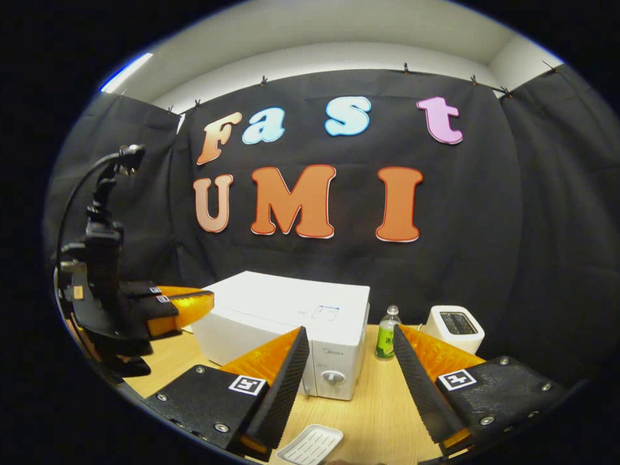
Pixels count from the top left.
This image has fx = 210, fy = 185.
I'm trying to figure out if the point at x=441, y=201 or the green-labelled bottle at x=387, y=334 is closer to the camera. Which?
the green-labelled bottle at x=387, y=334

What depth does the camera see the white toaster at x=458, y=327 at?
35.7 centimeters

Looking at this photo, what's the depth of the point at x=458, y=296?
62.0 centimeters

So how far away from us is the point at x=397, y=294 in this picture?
69.8 centimeters

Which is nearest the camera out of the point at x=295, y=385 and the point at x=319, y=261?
the point at x=295, y=385

